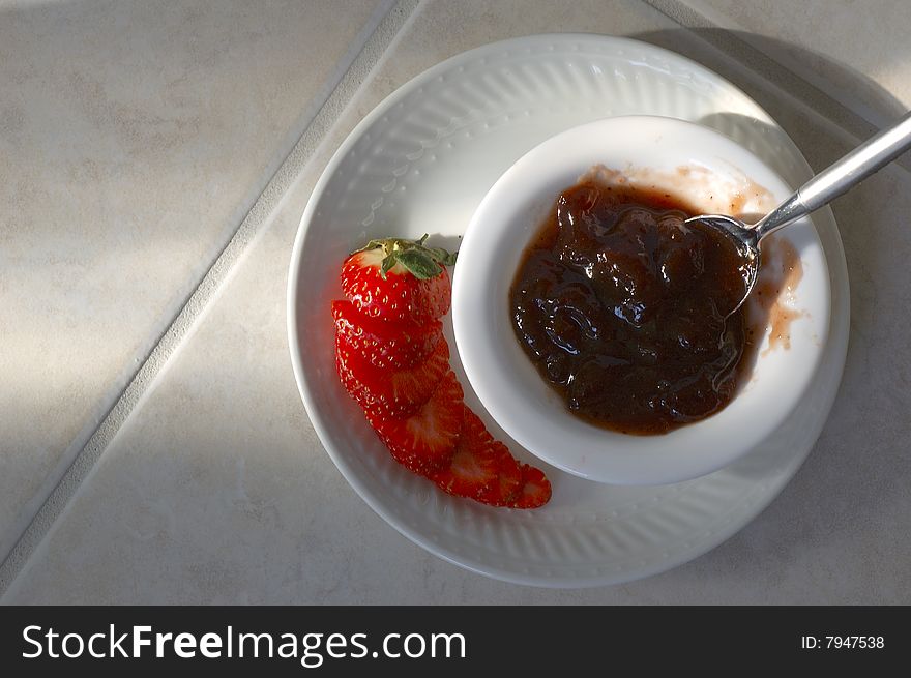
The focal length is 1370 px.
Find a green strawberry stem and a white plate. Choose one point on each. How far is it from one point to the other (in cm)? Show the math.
Green strawberry stem: at (412, 257), depth ≈ 38.7 cm
White plate: at (437, 200), depth ≈ 40.8 cm
Gap in the image plane ≈ 1.9 cm
Depth gap = 40.8 − 38.7 = 2.1 cm
Total distance = √(gap in the image plane² + depth gap²) = √(1.9² + 2.1²) = 2.8 cm
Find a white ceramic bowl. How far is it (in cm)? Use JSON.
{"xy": [701, 187], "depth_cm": 37.0}
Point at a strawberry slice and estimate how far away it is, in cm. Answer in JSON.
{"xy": [389, 381], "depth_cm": 39.4}
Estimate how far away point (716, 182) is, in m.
0.368
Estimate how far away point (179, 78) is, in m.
0.427
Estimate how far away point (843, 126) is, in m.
0.418
